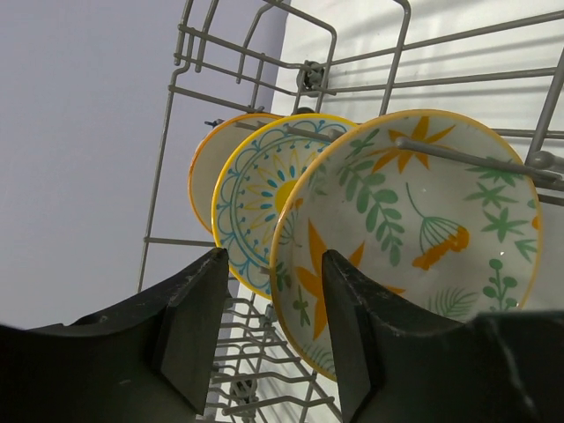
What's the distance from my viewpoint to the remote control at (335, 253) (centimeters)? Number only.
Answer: no remote control in this image
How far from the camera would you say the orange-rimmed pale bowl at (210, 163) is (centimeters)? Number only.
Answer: 26.6
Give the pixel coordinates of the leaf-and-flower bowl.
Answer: (432, 220)
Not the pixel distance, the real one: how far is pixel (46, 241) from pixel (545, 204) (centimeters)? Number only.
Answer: 51.2
